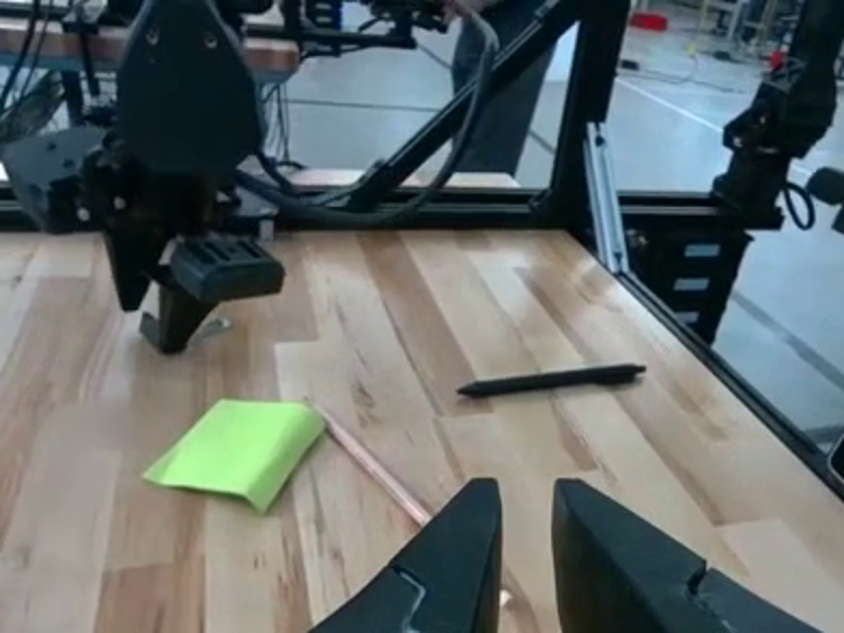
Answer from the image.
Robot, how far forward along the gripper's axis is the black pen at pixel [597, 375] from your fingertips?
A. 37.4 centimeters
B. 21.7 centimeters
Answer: A
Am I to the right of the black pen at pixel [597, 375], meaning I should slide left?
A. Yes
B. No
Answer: B
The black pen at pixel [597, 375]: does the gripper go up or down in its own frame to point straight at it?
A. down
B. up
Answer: A
